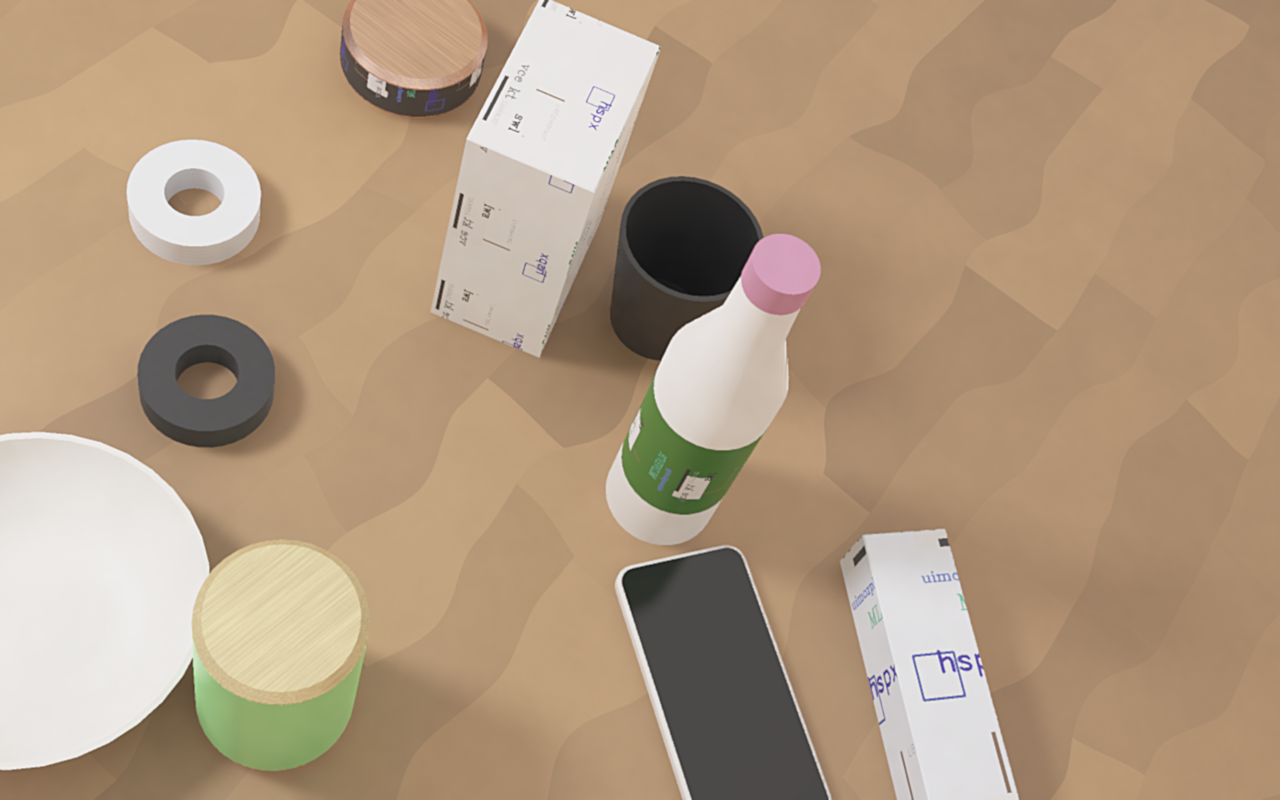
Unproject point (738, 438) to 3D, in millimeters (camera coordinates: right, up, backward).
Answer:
(46, -18, -750)

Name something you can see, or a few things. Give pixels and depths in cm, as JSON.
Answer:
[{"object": "cup", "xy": [680, 255], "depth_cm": 91.6}]

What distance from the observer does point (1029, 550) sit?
906 mm

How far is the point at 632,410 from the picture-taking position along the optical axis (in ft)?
2.927

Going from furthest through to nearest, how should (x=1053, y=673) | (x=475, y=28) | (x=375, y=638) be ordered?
1. (x=475, y=28)
2. (x=1053, y=673)
3. (x=375, y=638)

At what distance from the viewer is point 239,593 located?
68.0cm

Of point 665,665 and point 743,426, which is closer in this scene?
point 743,426

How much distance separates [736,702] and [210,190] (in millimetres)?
404

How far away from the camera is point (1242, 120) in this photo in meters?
1.108

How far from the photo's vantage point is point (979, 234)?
1008mm

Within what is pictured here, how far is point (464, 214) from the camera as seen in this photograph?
2.646 ft

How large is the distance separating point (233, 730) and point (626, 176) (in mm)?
418

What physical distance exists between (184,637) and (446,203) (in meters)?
0.306

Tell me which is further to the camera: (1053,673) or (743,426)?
(1053,673)

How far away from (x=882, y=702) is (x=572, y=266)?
277 millimetres

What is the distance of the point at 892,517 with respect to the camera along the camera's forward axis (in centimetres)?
89.7

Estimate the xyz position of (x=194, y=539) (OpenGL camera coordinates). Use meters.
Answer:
(-0.211, -0.066, -0.760)

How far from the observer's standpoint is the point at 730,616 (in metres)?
0.837
